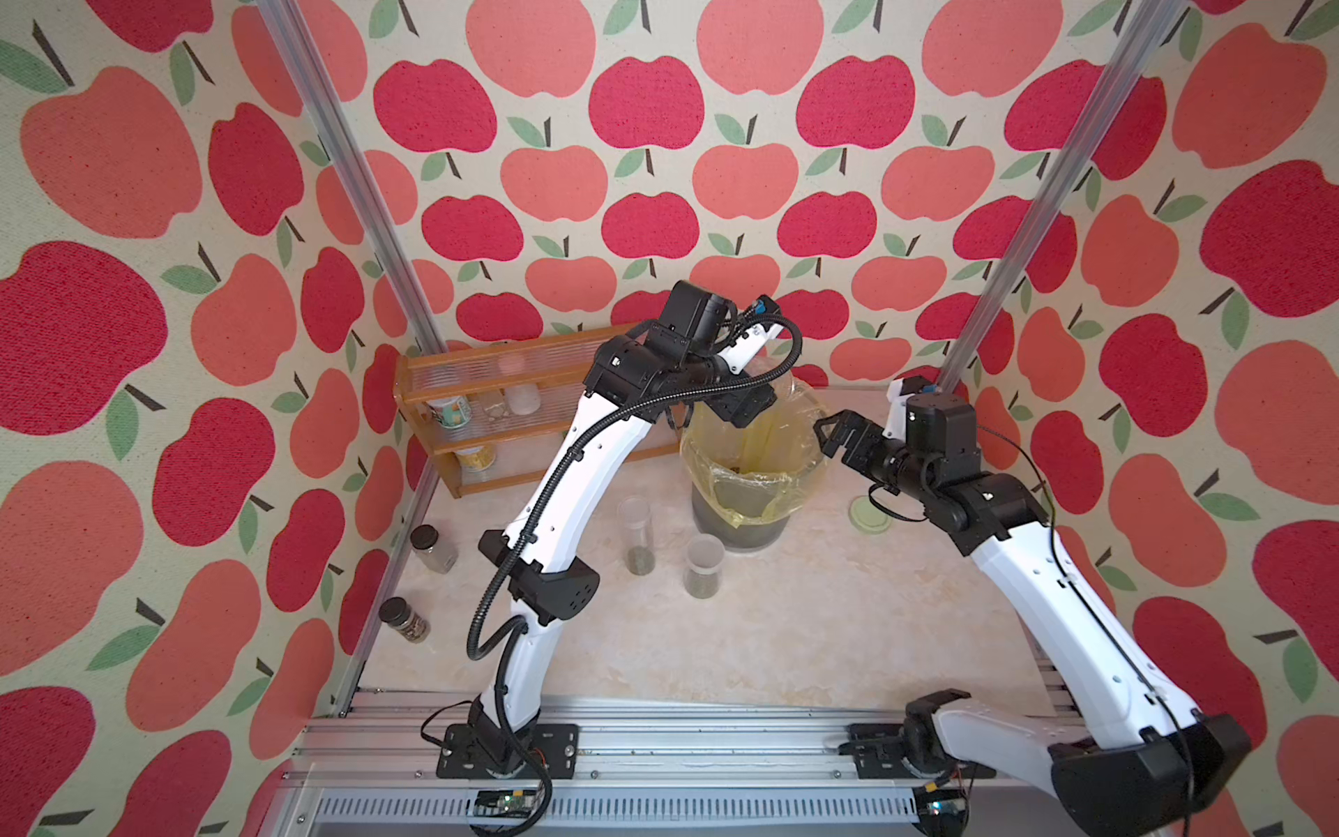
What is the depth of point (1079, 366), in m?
0.840
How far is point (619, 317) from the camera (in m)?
1.117
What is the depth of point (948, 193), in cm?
92.0
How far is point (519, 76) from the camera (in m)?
0.790
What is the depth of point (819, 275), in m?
1.055
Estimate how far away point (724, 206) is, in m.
0.946
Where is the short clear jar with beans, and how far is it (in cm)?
(704, 567), 82.7 cm
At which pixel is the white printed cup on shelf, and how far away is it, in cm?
(451, 413), 93.0 cm
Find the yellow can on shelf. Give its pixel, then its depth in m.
(475, 463), 1.044 m
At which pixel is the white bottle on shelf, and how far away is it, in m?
(522, 396), 0.967 m
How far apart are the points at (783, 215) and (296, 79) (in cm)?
79.8
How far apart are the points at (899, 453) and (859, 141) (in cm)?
57.5
